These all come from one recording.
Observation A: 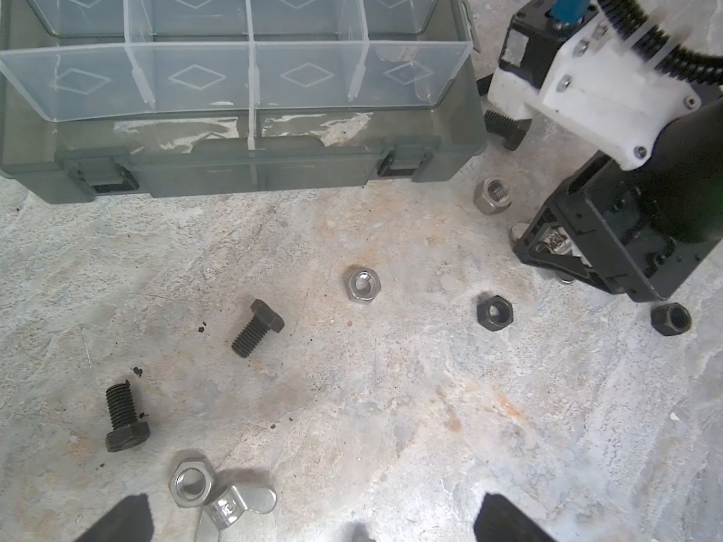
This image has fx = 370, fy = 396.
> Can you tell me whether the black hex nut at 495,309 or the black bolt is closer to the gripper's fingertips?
black bolt
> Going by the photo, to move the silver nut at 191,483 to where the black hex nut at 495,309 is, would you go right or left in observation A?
right
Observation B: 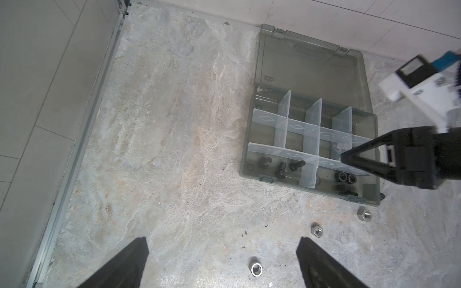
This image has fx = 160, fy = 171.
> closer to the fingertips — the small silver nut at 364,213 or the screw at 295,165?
screw
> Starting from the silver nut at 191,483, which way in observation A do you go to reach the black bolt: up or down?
up
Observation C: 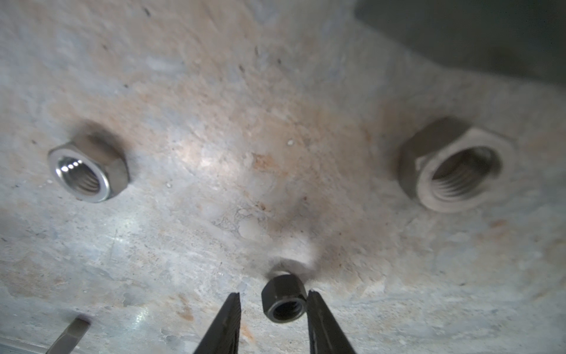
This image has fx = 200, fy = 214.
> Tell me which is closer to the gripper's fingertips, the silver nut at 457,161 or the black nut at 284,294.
black nut
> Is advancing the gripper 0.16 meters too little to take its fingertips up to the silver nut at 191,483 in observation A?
Nope
